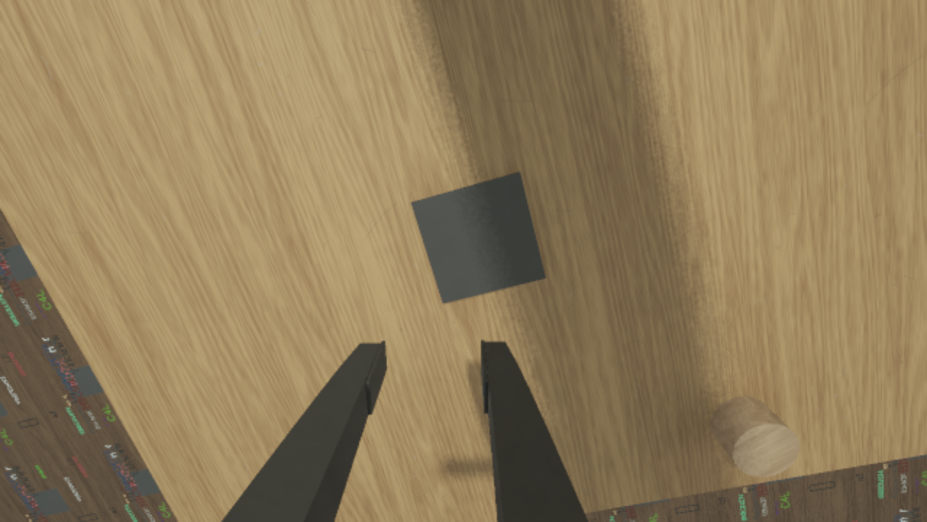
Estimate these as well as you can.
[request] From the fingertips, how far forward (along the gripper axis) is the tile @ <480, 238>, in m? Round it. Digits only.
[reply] 0.11
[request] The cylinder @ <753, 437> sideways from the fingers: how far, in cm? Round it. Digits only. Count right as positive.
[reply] 17
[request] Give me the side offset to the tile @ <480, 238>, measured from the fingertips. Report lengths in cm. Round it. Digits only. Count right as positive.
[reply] 2
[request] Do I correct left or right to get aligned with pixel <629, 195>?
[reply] right
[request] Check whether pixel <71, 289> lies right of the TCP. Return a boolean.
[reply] false
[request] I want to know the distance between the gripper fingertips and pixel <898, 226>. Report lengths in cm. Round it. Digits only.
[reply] 26
